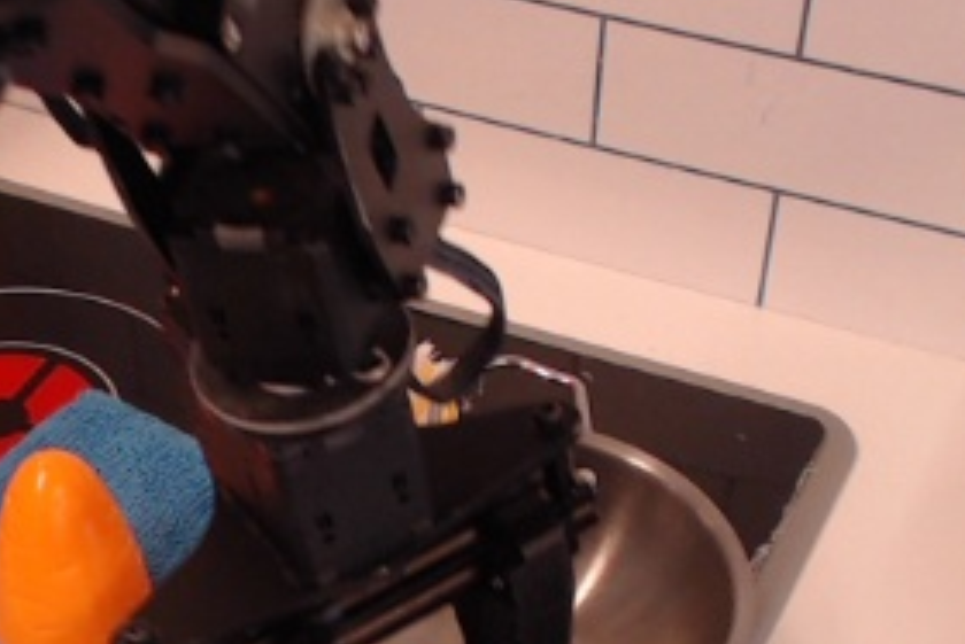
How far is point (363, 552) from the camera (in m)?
0.393
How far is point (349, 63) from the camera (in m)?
0.319
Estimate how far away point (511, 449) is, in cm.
41.0
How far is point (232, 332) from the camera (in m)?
0.359
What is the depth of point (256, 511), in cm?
40.3
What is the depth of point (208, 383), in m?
0.369
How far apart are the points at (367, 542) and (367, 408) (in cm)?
3.8
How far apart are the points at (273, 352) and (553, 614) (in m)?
0.097
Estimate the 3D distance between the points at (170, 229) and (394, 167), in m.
0.038
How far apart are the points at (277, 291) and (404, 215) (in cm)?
2.5
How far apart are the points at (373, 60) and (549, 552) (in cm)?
11.9
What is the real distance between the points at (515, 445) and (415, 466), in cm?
3.1
